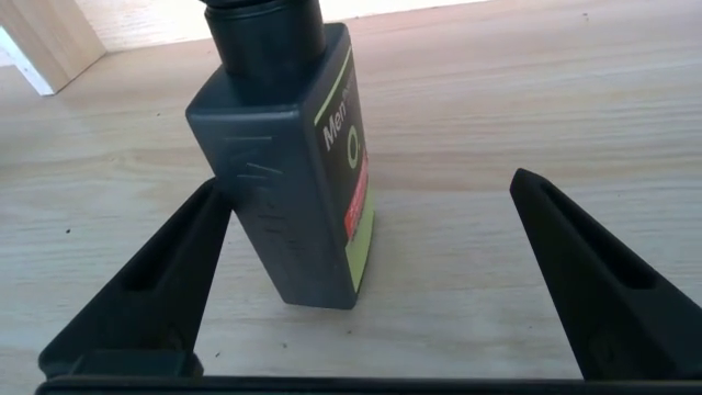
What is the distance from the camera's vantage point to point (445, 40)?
13.36 inches

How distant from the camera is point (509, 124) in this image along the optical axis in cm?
24.4

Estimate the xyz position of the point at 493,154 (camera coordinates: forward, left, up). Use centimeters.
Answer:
(22.6, -8.9, 3.0)

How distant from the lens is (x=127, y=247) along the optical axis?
0.219m

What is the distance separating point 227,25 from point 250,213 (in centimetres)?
5.7

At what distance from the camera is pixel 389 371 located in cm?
15.0

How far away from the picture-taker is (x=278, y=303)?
0.583 ft

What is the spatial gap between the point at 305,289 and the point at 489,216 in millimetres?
106

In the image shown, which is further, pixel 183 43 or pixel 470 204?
pixel 183 43

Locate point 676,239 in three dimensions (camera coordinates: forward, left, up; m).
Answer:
(0.170, -0.154, -0.018)

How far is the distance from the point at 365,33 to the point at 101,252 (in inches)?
12.20

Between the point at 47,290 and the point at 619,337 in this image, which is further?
the point at 47,290

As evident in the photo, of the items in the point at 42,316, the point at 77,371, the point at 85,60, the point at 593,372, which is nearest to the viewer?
the point at 77,371

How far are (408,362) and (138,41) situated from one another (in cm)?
49.9

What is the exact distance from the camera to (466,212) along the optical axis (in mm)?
198

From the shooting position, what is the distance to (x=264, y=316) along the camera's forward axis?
175 millimetres

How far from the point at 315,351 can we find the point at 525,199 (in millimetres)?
109

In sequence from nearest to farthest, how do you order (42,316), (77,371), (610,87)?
(77,371)
(42,316)
(610,87)

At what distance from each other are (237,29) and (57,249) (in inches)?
8.68

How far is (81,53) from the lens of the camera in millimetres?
433

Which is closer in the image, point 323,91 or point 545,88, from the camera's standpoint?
point 323,91

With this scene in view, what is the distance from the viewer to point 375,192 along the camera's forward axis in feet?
0.713

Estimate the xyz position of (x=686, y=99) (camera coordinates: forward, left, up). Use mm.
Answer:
(235, -220, 68)
